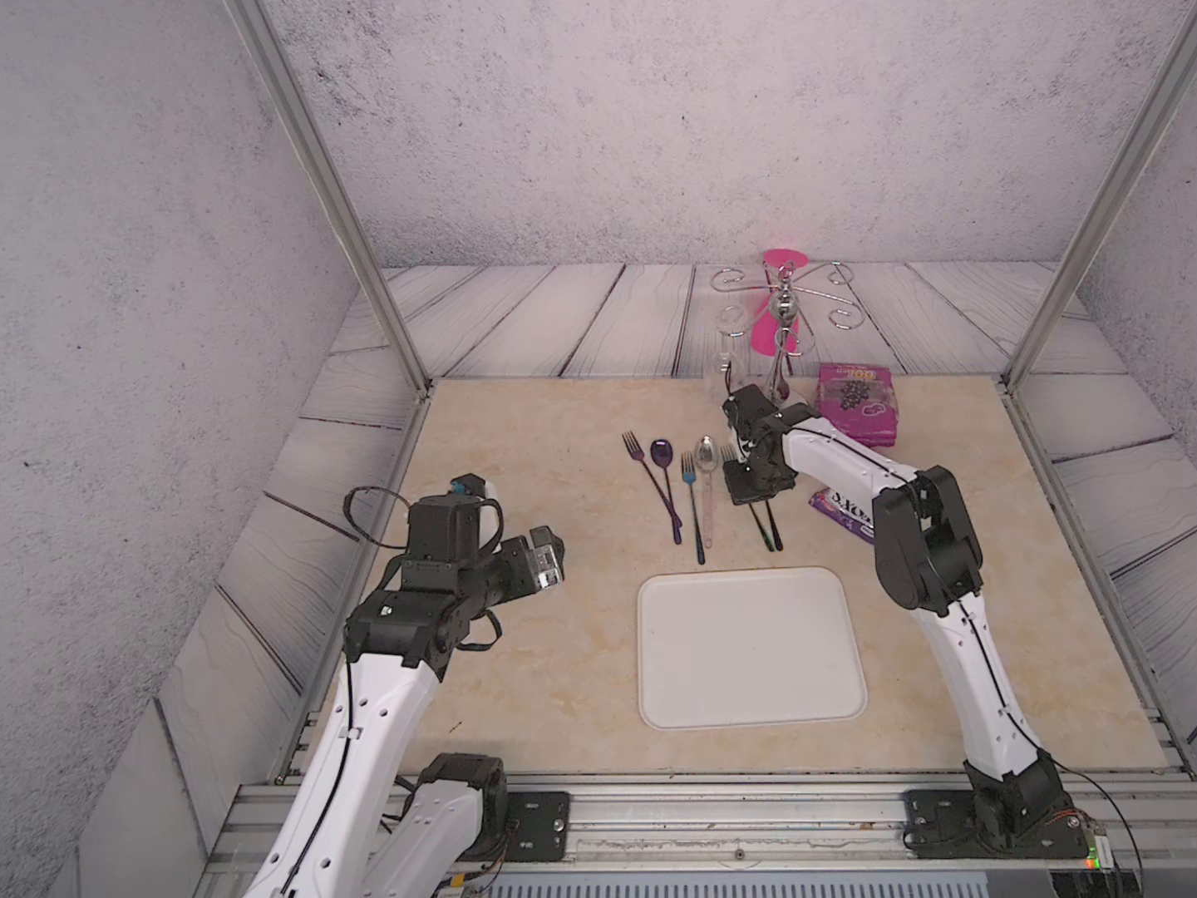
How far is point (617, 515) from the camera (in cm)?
104.1
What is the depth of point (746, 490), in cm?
96.1
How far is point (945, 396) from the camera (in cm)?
122.1
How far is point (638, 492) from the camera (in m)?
1.074
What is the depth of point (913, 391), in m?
1.226
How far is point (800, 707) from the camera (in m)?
0.832
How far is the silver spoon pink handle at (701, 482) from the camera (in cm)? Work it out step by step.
True span ≈ 17.0 cm
Opposite edges: (701, 435), (701, 530)
Apparent span = 530 − 435 = 95 px
Focal length ≈ 630 px
Distance from the camera = focal length × true span ÷ apparent span = 630 × 17.0 ÷ 95 = 112.7 cm
